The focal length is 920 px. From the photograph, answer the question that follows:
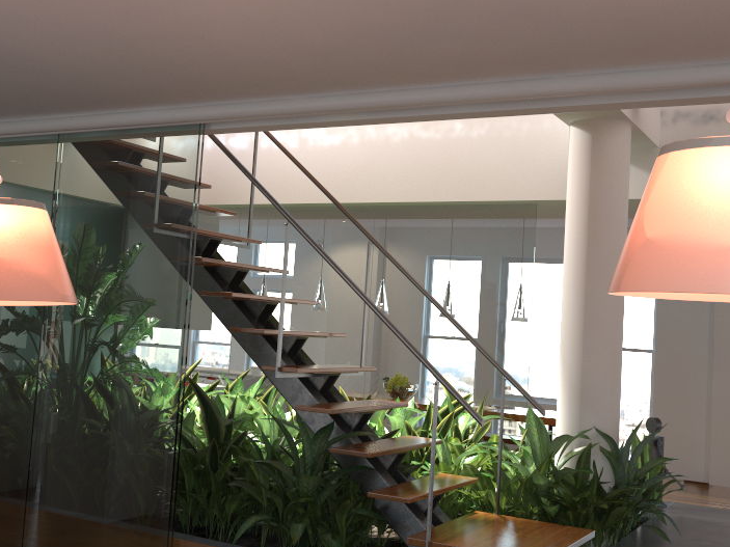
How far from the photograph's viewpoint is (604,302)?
15.8 feet

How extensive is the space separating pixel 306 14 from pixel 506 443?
384 centimetres

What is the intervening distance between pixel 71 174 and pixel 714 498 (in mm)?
6782

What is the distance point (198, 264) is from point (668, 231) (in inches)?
142

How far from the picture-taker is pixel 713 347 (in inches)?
380

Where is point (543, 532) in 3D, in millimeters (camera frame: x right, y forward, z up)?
(791, 4110, -1149)

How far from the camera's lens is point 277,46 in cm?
320

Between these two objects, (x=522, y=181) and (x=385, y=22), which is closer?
(x=385, y=22)

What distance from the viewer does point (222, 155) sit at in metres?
7.13

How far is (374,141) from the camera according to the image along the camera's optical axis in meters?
6.48

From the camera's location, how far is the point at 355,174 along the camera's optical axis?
654 cm

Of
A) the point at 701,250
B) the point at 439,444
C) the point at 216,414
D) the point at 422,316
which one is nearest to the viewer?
the point at 701,250

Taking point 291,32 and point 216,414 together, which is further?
point 216,414

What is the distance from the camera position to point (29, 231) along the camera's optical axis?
2.12 m

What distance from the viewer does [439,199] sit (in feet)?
20.3

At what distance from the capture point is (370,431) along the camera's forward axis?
14.8 ft

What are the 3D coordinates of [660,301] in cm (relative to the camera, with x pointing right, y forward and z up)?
(322, 1006, -30)

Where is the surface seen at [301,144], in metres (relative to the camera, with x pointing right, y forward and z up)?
(-0.47, 6.78, 0.95)

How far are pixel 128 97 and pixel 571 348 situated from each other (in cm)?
257

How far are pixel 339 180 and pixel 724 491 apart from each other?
5352 millimetres

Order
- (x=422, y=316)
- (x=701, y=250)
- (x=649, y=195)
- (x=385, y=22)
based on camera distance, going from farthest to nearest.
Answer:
(x=422, y=316) > (x=385, y=22) > (x=649, y=195) > (x=701, y=250)

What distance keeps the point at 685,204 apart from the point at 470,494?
3.60 meters

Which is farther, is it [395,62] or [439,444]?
[439,444]
